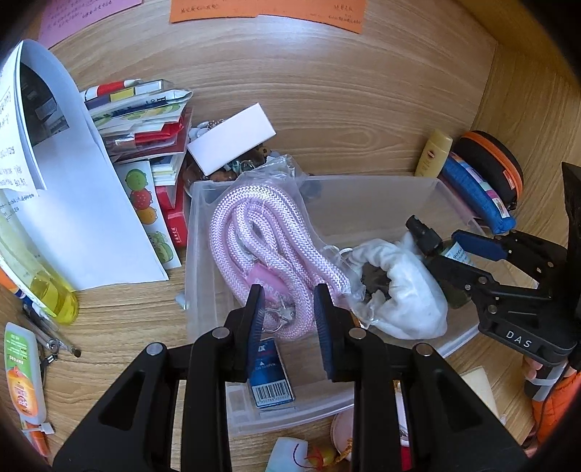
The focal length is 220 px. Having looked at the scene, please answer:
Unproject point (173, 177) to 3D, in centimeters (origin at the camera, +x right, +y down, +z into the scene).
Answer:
(-8.6, -4.2, 14.4)

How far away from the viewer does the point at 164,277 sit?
0.592 feet

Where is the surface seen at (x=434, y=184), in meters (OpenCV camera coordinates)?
(0.167, -0.059, 0.215)

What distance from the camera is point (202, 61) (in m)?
0.161

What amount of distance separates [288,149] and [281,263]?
179mm

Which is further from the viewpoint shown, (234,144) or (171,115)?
(234,144)

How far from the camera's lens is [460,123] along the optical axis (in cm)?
30.2

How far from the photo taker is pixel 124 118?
10.1 cm

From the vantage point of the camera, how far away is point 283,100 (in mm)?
222

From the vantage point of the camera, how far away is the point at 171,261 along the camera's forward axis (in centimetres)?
18.7

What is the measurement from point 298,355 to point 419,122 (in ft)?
1.221

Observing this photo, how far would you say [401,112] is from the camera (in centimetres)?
27.0

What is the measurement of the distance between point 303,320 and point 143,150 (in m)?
0.156

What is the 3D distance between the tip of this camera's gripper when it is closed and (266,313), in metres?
0.034

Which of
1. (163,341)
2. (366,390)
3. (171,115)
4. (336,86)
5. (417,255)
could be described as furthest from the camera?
(336,86)

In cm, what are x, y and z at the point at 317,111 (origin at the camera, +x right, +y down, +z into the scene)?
(3.4, -15.2, 24.4)

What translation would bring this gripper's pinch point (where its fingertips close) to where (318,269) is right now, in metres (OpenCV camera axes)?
(0.018, -0.013, 0.011)

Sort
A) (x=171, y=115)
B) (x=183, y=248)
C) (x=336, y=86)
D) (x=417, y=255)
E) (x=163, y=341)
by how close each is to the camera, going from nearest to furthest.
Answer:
(x=171, y=115) → (x=163, y=341) → (x=417, y=255) → (x=183, y=248) → (x=336, y=86)

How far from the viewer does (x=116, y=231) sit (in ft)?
0.425

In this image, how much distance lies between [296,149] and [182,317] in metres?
0.233

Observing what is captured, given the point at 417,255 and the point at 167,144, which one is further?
the point at 417,255

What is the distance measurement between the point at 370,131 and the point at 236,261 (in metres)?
0.263

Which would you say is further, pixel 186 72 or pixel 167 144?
pixel 186 72

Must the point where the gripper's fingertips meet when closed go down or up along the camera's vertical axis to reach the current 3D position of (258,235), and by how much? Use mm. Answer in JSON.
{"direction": "up", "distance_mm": 34}

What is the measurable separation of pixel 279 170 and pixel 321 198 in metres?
0.055

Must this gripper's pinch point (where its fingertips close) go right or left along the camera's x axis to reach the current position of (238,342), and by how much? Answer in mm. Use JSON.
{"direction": "left", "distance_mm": 19}

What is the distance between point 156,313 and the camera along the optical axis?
0.160 m
